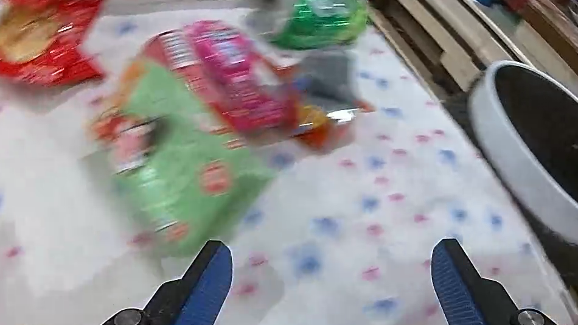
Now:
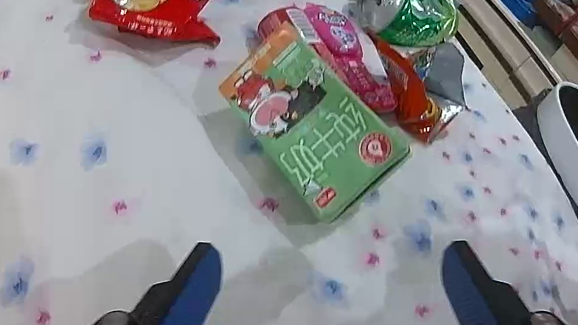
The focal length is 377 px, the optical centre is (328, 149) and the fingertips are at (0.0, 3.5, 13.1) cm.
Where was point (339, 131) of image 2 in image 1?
[182, 164]
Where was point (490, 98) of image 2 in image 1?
[410, 91]
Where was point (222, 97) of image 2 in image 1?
[93, 138]
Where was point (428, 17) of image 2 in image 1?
[332, 15]
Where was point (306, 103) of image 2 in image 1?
[163, 135]
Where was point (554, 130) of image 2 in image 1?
[487, 117]
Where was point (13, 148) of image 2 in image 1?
out of view
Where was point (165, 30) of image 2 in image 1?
[46, 77]
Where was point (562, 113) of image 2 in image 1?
[496, 97]
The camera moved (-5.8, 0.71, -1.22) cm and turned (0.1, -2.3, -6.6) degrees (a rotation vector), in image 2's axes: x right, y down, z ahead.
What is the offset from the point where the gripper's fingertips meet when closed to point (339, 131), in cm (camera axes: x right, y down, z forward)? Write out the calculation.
Match in image 1: (182, 164)
Lens distortion: small
Without the rotation = (182, 164) rotated by (-0.1, 2.3, 6.6) degrees = (198, 149)
Shift in x = 198 - 339 = -141 px
Pixels from centre = 198 - 328 = -130 px
Depth = (focal length * move right - pixels from centre * move ahead) / shift = (377 * (-5.8) - (-130) * (-1.22)) / (-141) = (-2186.6 - 158.6) / (-141) = -2345.2 / (-141) = 16.6 cm
Right of the camera = (x - centre x) * depth / focal length = (339 - 328) * 16.6 / 377 = 0.5 cm
Down from the camera = (y - centre y) * depth / focal length = (131 - 149) * 16.6 / 377 = -0.8 cm
Offset = (right, down, depth) - fingertips = (0.5, -0.8, 16.6) - (0.0, 3.5, 13.1) = (0.5, -4.3, 3.5) cm
Between the fingers? no
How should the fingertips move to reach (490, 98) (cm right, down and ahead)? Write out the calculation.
Match in image 1: (410, 91)
Lens distortion: too large to triangulate
Estimated depth: about 30.5 cm
Right of the camera: about 14.1 cm
Down from the camera: about -4.4 cm
Offset = (right, down, depth) - fingertips = (14.1, -4.4, 30.5) - (0.0, 3.5, 13.1) = (14.1, -7.9, 17.4) cm
Between the fingers? no
